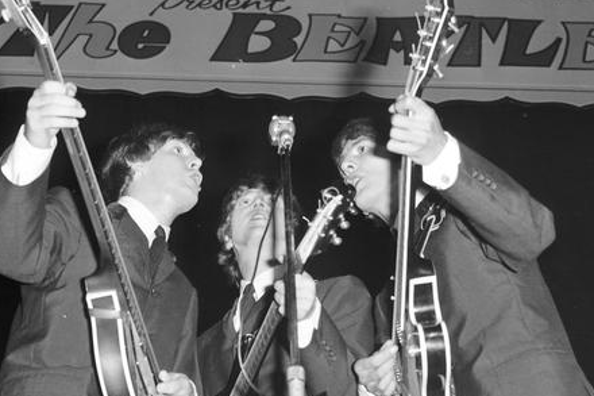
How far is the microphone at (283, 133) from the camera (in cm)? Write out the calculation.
Edge pixels: (281, 115), (281, 152)
True size across the line of sight ≈ 8.0 cm
Size in the image = 152 - 115 = 37 px
Focal length ≈ 980 px
Depth = focal length × true size / size in the image = 980 × 8.0 / 37 = 211.9 cm
